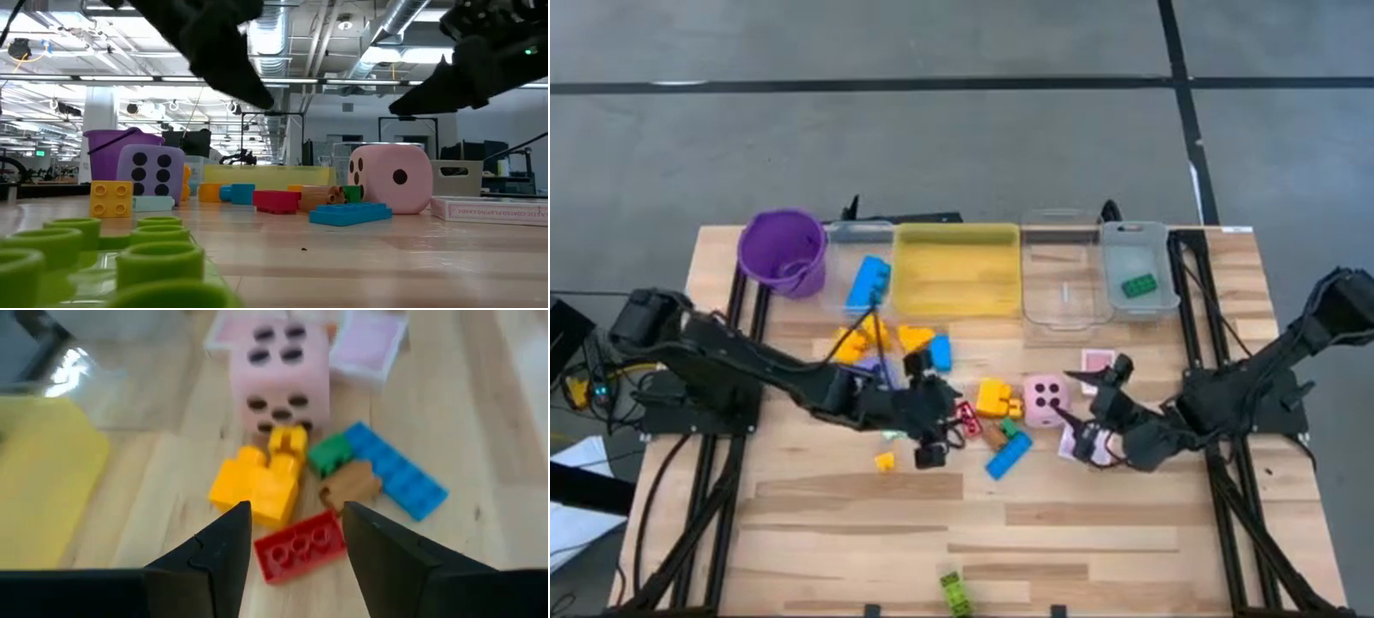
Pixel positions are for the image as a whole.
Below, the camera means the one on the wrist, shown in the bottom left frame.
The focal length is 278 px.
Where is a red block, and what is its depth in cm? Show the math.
Pixel: (299, 549)
Opposite edges: (291, 525), (311, 571)
Size in the image = √((311 − 291)² + (571 − 525)²) = 50 px
Real size ≈ 3.4 cm
Distance from the camera = focal length × real size ÷ size in the image = 278 × 3.4 ÷ 50 = 18.9 cm
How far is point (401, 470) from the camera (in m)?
0.22
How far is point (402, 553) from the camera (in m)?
0.07
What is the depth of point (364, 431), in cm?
24.6
